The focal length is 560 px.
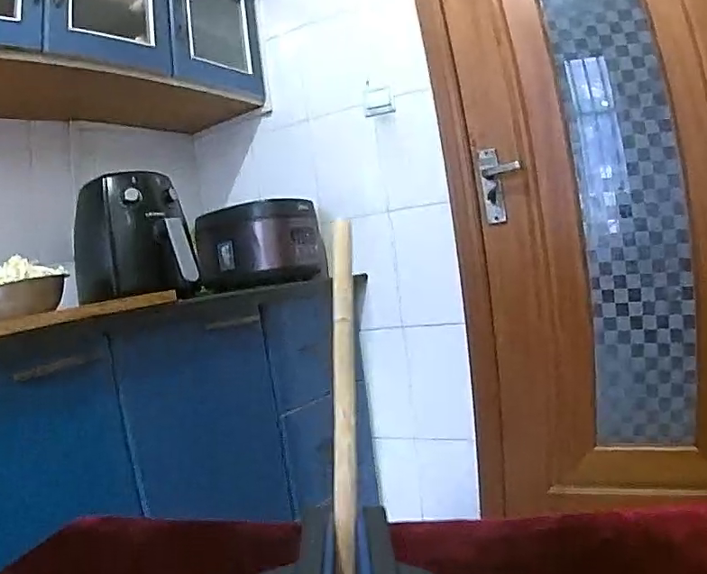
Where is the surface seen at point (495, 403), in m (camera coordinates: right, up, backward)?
(0.349, -0.277, -1.300)

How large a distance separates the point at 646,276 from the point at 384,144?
2.337 feet

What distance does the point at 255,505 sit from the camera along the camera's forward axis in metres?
1.017

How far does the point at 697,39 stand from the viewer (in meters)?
0.992

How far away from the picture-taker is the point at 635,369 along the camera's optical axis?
3.747ft

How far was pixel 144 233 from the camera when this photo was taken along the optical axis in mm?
1069

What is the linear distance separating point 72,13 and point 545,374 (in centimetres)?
133.6

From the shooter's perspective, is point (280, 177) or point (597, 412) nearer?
point (597, 412)

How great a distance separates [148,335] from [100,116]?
782mm

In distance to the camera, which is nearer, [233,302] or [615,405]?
[233,302]

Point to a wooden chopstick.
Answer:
(341, 390)

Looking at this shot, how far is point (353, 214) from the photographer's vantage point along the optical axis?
1.453 metres

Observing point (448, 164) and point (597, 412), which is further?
point (448, 164)

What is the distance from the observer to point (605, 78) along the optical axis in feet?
3.685

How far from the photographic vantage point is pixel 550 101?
118.6 centimetres

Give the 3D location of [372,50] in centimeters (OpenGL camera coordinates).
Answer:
(5.4, 63.8, -138.3)

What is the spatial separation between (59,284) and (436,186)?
885 millimetres

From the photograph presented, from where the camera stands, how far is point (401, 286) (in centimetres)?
140.6
